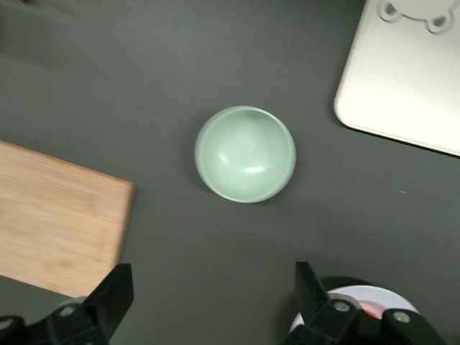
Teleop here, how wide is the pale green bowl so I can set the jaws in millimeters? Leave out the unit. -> 143
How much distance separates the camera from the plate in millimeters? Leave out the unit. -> 450
